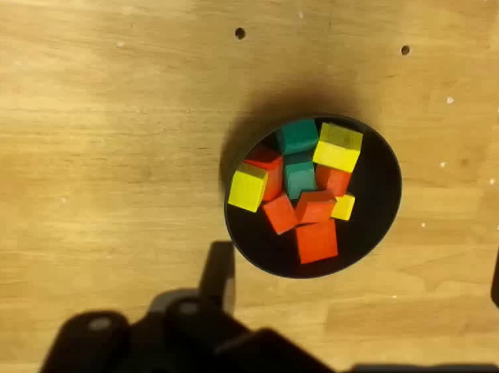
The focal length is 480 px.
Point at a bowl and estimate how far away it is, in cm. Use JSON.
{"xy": [381, 196], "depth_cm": 50.0}
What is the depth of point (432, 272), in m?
0.604
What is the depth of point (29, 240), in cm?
47.8
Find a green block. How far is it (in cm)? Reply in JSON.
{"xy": [300, 178], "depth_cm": 48.1}
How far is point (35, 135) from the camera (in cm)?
43.2
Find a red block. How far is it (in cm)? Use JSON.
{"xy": [316, 242], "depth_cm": 51.2}
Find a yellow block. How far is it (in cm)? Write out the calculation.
Position in the image: (248, 188)
Opposite edges: (240, 207), (254, 166)
Size in the image = sqrt((254 - 240)^2 + (207 - 166)^2) = 43 px
Actual size ≈ 4.2 cm
Distance = focal length * actual size / size in the image = 480 * 4.2 / 43 = 46.9 cm
